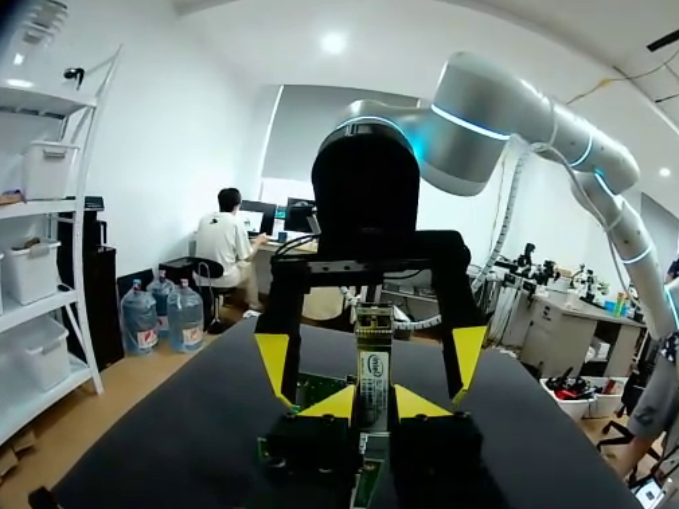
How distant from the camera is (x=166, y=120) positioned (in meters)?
1.846

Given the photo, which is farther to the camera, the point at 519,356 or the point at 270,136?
the point at 270,136

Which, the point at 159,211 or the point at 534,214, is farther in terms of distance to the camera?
the point at 534,214

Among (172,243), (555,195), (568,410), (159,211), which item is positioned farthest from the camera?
(555,195)

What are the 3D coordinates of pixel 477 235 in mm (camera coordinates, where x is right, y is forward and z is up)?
(1478, 2787, 227)

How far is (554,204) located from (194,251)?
396.9cm

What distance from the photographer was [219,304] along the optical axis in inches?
87.92

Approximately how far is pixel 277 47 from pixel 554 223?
342.8cm

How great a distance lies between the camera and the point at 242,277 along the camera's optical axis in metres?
2.222

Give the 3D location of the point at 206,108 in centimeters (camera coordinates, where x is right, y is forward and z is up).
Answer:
(-133.7, 229.7, 145.2)

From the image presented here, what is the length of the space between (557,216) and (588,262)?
699 mm

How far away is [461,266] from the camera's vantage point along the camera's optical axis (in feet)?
0.558

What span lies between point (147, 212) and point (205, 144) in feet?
3.092

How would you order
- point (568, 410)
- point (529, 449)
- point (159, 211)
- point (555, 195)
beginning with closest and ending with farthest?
point (529, 449) < point (568, 410) < point (159, 211) < point (555, 195)

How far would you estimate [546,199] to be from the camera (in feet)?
8.312

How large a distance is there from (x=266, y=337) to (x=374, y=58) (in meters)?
2.723

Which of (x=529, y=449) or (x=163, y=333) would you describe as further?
(x=163, y=333)

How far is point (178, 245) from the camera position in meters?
2.401

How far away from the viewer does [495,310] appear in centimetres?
230.5

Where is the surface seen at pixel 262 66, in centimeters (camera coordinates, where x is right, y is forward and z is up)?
(-88.3, 249.4, 204.0)

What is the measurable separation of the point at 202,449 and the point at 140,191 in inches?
88.14

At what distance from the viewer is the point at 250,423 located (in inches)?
11.97

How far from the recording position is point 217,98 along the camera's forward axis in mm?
2394
